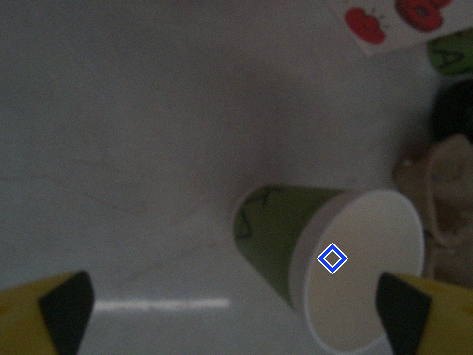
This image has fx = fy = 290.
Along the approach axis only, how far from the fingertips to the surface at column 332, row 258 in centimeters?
About 8.6 cm, forward only.

